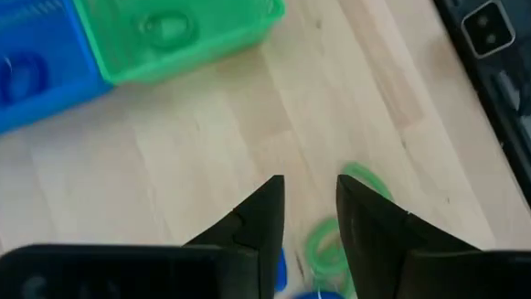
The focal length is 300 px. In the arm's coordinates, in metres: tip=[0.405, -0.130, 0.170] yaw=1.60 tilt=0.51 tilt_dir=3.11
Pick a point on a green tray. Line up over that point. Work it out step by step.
Green tray: pixel (168, 18)
Where the gripper would land: (289, 187)
Gap right in the picture ≈ -0.117 m
Gap up in the picture ≈ 0.159 m
Picture right, in the arm's axes = (cos(yaw), sin(yaw)) = (cos(1.60), sin(1.60)) = (-0.029, 1.000)
Picture up, in the arm's axes = (-sin(yaw), cos(yaw)) = (-1.000, -0.029)
Move = gap right × picture right + gap up × picture up = -0.117 × (-0.029, 1.000) + 0.159 × (-1.000, -0.029) = (-0.156, -0.122) m
Target = tip + move = (0.405, -0.130) + (-0.156, -0.122) = (0.249, -0.252) m
Length of the move = √((-0.156)² + (-0.122)²) = 0.198 m
Lined up before moving (within 0.02 m)? 0.198 ≥ 0.02, so no
